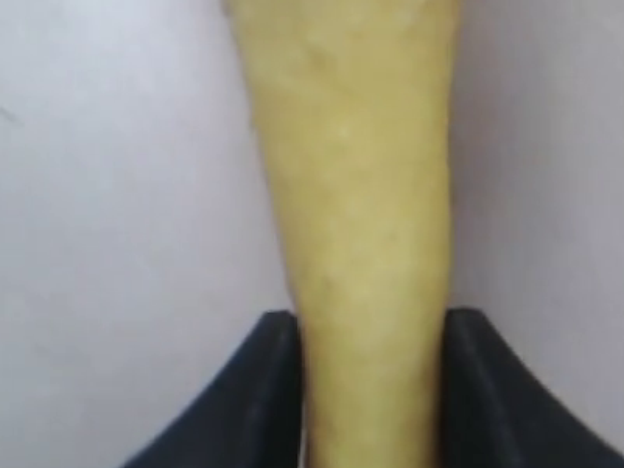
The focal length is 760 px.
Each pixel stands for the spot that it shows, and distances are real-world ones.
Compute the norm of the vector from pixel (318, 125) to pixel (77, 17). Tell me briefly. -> The distance is about 10 centimeters.
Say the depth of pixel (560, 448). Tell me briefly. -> Looks like 8 centimeters.
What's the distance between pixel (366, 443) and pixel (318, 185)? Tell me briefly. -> approx 3 centimeters
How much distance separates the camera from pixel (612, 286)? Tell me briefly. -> The camera is 17 centimeters from pixel (612, 286).
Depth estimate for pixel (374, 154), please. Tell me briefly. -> 10 centimeters or so.
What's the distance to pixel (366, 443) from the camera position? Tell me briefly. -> It's 10 centimeters away.
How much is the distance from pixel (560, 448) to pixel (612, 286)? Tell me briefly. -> approx 10 centimeters
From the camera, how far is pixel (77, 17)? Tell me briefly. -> Pixel (77, 17) sits about 18 centimeters away.
